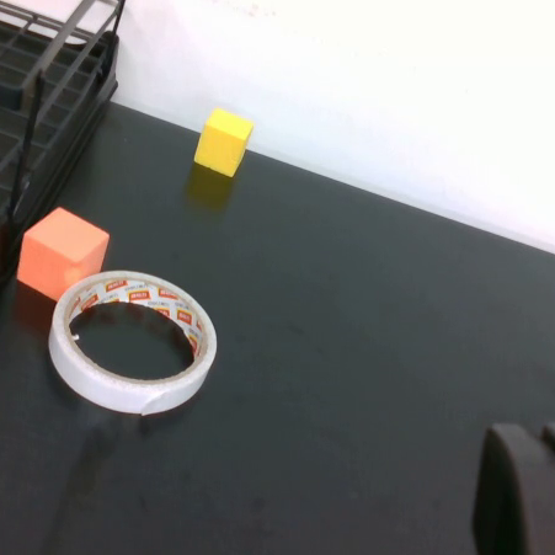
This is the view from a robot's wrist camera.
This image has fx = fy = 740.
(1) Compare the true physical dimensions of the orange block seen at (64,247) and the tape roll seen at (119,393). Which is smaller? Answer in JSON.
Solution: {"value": "orange block"}
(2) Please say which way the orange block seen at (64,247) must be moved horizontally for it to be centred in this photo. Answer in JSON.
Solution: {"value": "right"}
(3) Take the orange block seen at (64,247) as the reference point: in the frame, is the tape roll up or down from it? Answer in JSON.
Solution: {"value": "down"}
